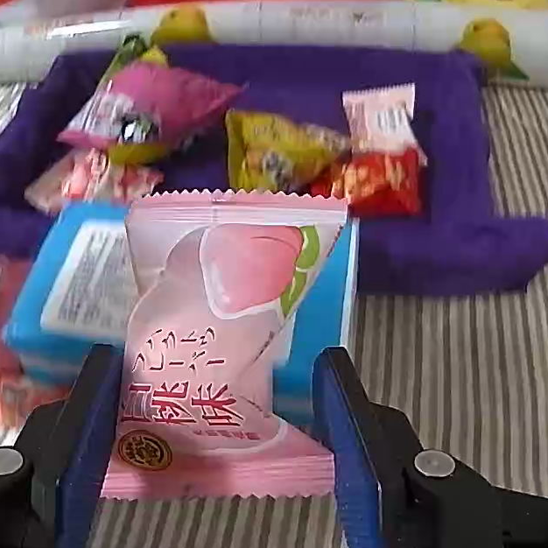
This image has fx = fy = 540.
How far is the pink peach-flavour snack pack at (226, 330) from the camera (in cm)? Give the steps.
Actual size ~ 6.6 cm
Edge pixels: (217, 496), (234, 191)
Size in pixels = sqrt((234 - 217)**2 + (496 - 191)**2) = 305 px
Depth = focal length * actual size / size in pixels = 540 * 6.6 / 305 = 11.7 cm
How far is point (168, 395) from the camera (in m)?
0.107
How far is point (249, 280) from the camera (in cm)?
10.8
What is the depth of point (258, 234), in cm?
11.3
